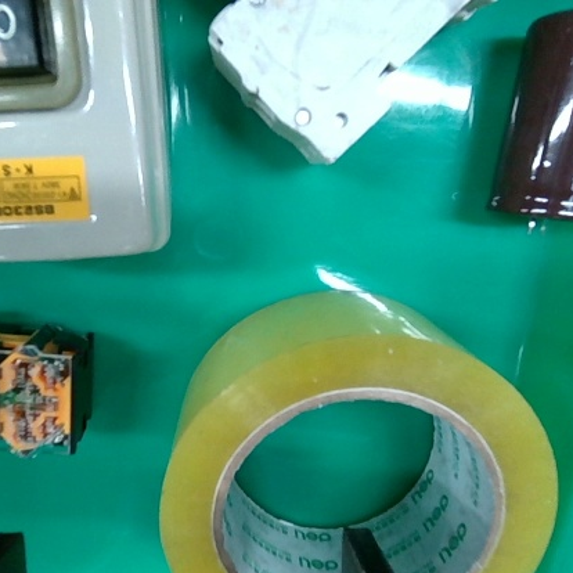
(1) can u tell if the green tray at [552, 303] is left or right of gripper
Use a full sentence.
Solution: To line up with the green tray at [552, 303], the gripper must shift right.
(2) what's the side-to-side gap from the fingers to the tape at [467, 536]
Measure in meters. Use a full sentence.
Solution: The off-center distance of the tape at [467, 536] from the gripper centerline is 0.085 meters right.
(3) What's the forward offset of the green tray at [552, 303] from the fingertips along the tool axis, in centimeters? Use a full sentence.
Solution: To be level with the green tray at [552, 303], the gripper must still advance 1.5 centimeters.
